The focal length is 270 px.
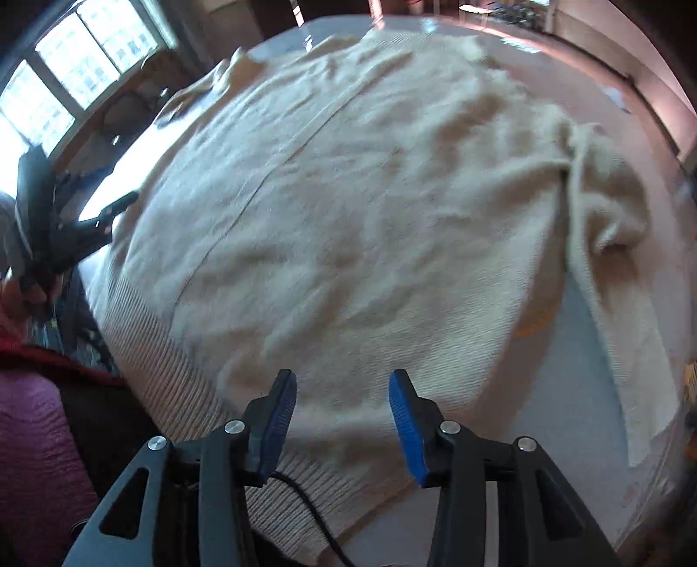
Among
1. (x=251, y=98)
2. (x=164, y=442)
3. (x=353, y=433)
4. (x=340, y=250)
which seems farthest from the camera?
(x=251, y=98)

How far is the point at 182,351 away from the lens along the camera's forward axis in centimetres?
14.9

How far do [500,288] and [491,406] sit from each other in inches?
2.38

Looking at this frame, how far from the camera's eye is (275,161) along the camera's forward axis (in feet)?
0.598

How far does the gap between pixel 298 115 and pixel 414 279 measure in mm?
194

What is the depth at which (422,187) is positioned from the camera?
0.495 feet

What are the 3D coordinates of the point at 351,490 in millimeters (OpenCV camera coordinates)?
(4, 93, 111)

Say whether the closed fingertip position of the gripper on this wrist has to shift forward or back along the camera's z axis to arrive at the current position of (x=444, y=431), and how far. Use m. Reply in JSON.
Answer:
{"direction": "back", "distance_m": 0.057}

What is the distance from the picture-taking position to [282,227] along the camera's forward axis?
6.30 inches

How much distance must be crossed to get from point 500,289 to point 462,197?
0.200 feet

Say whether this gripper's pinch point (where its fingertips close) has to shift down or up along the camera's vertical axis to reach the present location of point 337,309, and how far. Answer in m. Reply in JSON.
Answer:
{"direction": "up", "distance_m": 0.034}

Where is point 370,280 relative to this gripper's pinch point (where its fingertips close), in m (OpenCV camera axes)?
(0.014, -0.050, 0.011)

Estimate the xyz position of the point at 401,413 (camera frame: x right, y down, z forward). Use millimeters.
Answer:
(21, 39, 89)

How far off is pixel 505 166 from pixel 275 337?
0.182m

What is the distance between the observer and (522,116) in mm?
145

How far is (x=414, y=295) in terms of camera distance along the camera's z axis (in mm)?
133

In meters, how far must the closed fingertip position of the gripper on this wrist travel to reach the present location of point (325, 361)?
0.013

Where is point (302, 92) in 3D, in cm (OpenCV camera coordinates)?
(-4.3, -22.9, 21.7)

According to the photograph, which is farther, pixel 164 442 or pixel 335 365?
pixel 335 365

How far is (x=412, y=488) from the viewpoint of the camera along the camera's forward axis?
10.6cm

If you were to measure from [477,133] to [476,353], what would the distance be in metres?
0.165

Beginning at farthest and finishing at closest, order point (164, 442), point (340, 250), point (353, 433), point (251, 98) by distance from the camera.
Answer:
point (251, 98) > point (340, 250) > point (353, 433) > point (164, 442)

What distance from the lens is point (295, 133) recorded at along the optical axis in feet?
0.627

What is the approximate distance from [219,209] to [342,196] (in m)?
0.096

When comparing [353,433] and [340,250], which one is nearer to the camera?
[353,433]

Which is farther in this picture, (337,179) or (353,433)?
(337,179)

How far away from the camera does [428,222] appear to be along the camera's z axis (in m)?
0.142
